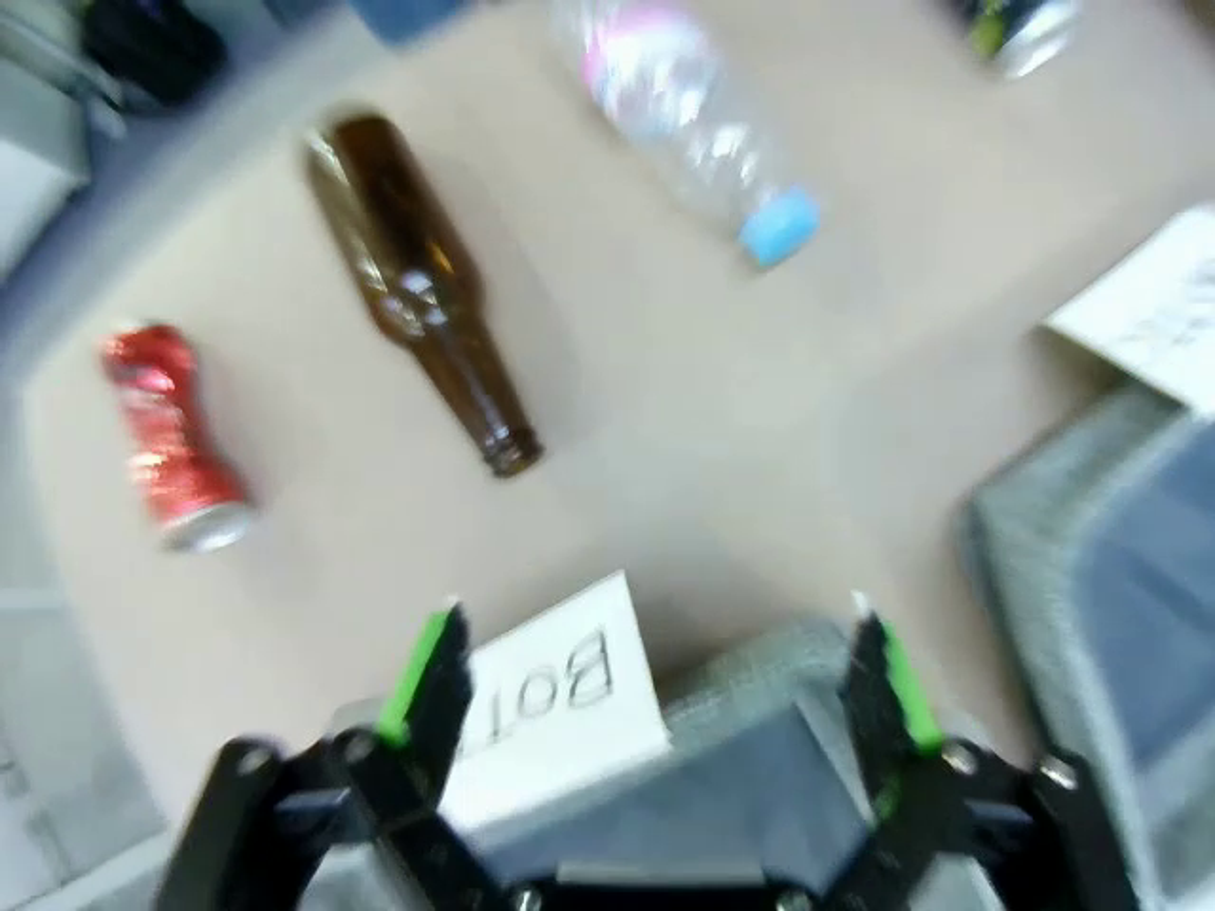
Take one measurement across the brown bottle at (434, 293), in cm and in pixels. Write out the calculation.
Physical span: about 5.1 cm
Edges: (375, 323), (477, 272)
Span in the image = sqrt((477 - 375)^2 + (323 - 272)^2) = 114 px
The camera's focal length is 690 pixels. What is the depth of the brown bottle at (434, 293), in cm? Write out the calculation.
Distance from the camera = focal length * physical span / span in the image = 690 * 5.1 / 114 = 30.9 cm
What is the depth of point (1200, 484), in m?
0.263
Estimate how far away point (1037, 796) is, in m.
0.077
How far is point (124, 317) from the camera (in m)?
0.365
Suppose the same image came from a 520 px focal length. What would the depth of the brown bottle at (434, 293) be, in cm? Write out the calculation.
Distance from the camera = focal length * physical span / span in the image = 520 * 5.1 / 114 = 23.3 cm
